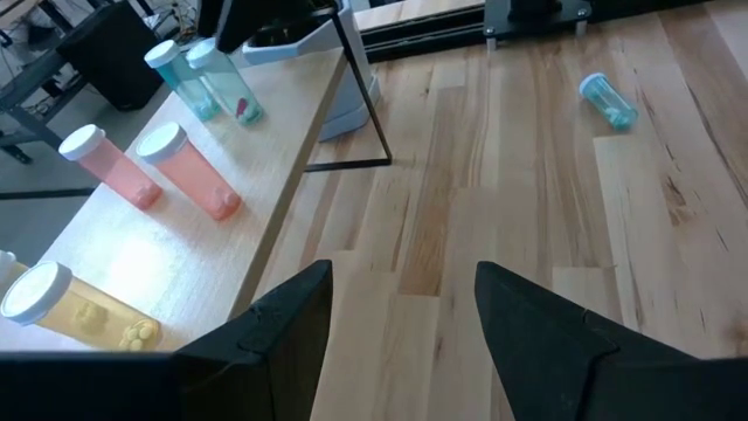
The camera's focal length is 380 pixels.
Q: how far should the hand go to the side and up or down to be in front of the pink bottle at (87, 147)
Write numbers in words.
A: left: nineteen centimetres / up: one centimetre
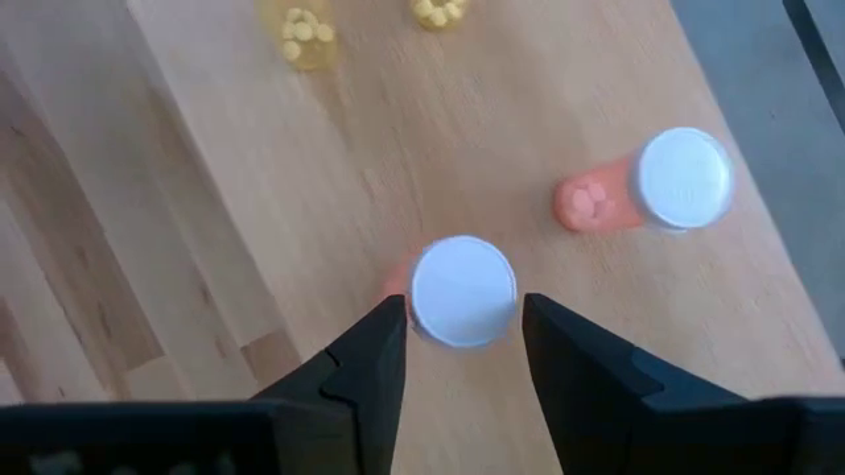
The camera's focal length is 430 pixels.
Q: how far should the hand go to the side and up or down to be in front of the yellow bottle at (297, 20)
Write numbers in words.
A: left: six centimetres / up: eight centimetres
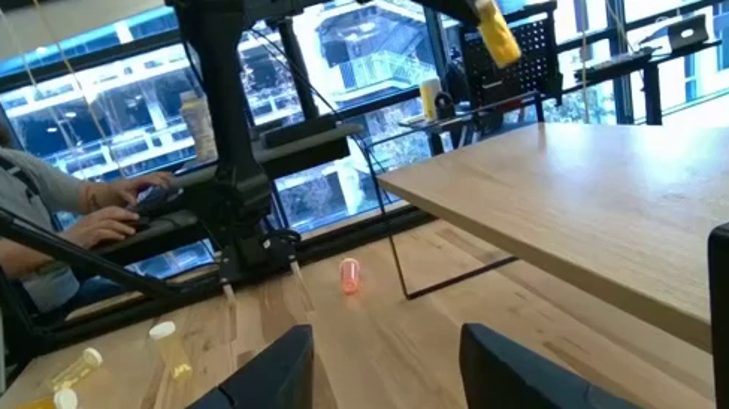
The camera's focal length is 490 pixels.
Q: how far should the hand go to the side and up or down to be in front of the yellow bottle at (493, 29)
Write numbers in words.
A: right: thirteen centimetres / up: ten centimetres
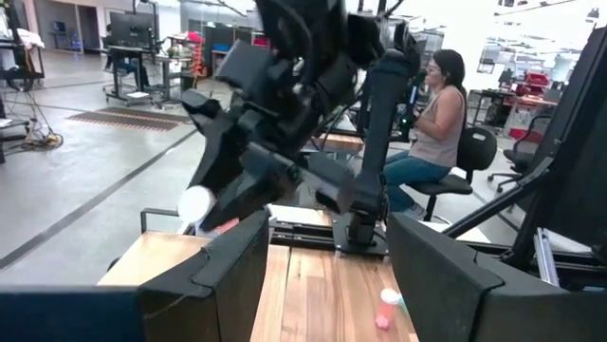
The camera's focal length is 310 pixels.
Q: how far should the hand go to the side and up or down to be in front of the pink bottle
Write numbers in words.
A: right: twelve centimetres / down: twenty-nine centimetres
